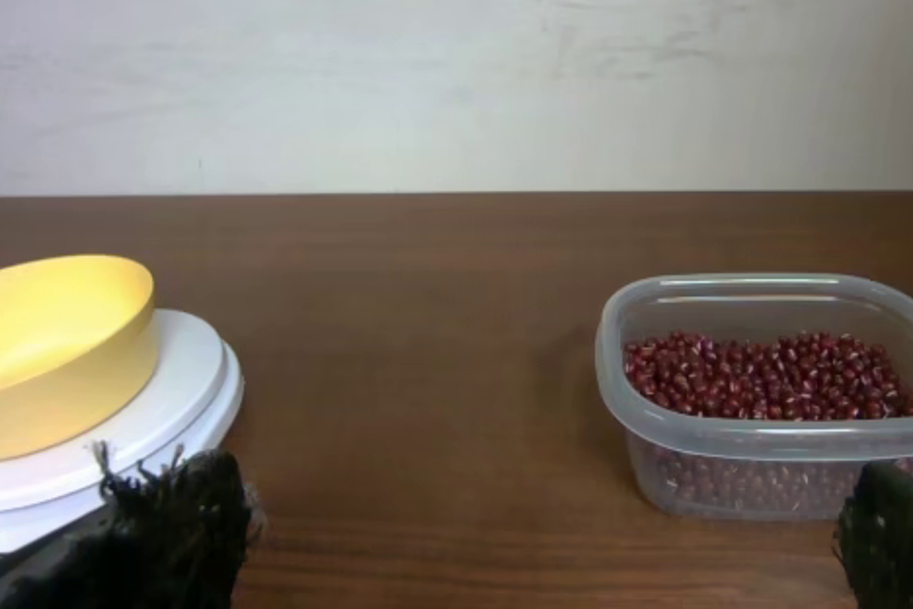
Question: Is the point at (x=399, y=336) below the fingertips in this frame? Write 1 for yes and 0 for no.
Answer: 0.

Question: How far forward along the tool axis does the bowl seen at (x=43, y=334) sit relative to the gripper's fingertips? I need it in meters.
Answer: Approx. 0.221 m.

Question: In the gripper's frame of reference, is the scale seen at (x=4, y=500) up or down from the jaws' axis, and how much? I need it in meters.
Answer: It's 0.135 m down.

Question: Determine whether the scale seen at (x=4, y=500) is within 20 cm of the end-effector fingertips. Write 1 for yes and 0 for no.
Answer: 0

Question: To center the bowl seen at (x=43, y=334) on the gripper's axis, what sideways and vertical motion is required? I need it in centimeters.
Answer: Go 28.0 cm to the left and 11.1 cm down.

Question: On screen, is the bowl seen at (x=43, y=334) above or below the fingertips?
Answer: The bowl seen at (x=43, y=334) appears above the fingertips in the image.

